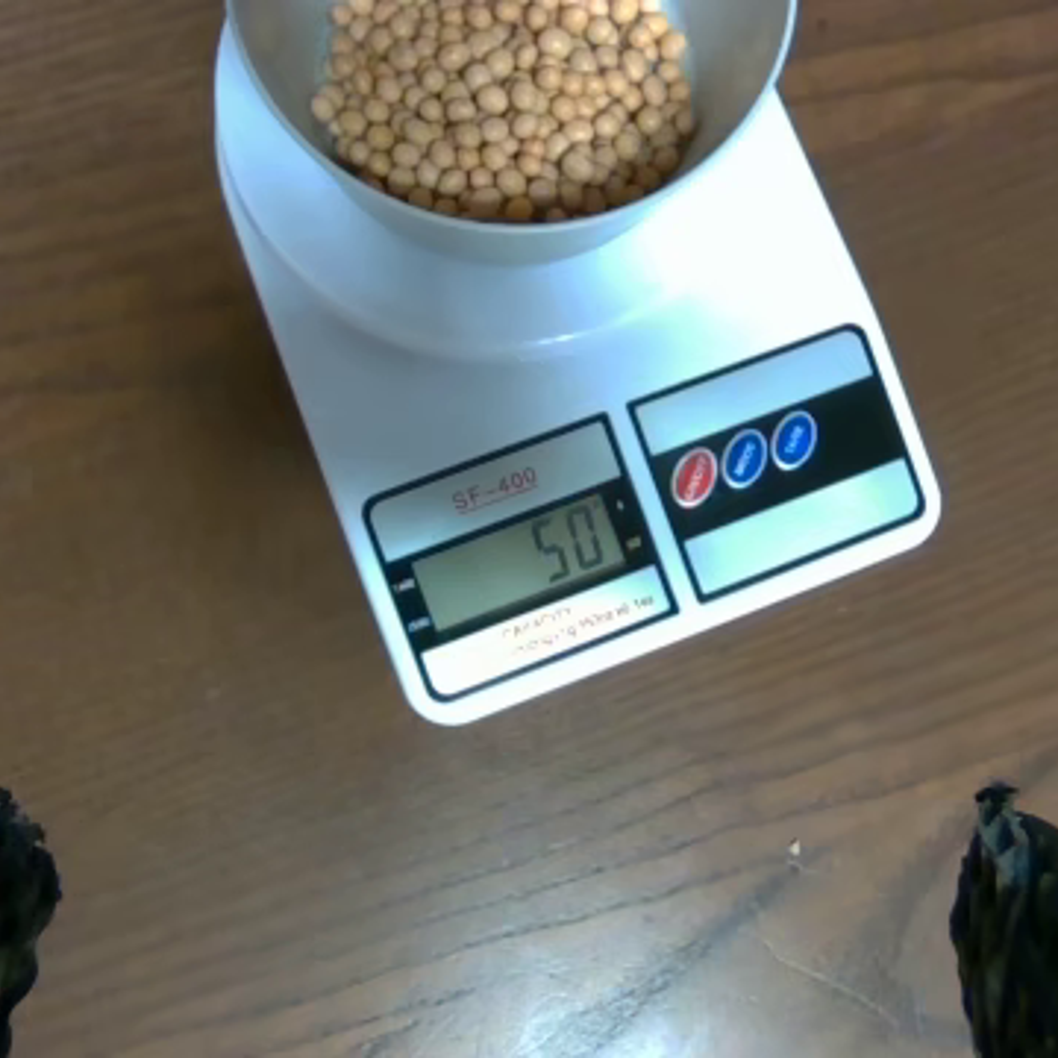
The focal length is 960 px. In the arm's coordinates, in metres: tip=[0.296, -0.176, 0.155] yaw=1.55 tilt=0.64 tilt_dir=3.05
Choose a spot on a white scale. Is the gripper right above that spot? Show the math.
White scale: pixel (615, 439)
Going straight down, the gripper lands at: (473, 765)
Gap right in the image ≈ 0.035 m
Gap up in the image ≈ 0.085 m
Image right, in the arm's axes = (cos(yaw), sin(yaw)) = (cos(1.55), sin(1.55)) = (0.021, 1.000)
Image up, in the arm's axes = (-sin(yaw), cos(yaw)) = (-1.000, 0.021)
Move = gap right × image right + gap up × image up = 0.035 × (0.021, 1.000) + 0.085 × (-1.000, 0.021) = (-0.084, 0.037) m
Target = tip + move = (0.296, -0.176) + (-0.084, 0.037) = (0.212, -0.139) m
Distance to move = √((-0.084)² + 0.037²) = 0.092 m
Lined up (within 0.02 m)? 0.092 ≥ 0.02, so no
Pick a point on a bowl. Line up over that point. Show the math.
Bowl: pixel (486, 239)
Going straight down, the gripper lands at: (473, 765)
Gap right in the image ≈ 0.000 m
Gap up in the image ≈ 0.111 m
Image right, in the arm's axes = (cos(yaw), sin(yaw)) = (cos(1.55), sin(1.55)) = (0.021, 1.000)
Image up, in the arm's axes = (-sin(yaw), cos(yaw)) = (-1.000, 0.021)
Move = gap right × image right + gap up × image up = 0.000 × (0.021, 1.000) + 0.111 × (-1.000, 0.021) = (-0.111, 0.002) m
Target = tip + move = (0.296, -0.176) + (-0.111, 0.002) = (0.185, -0.174) m
Distance to move = √((-0.111)² + 0.002²) = 0.111 m
Already lined up (within 0.02 m)? 0.111 ≥ 0.02, so no
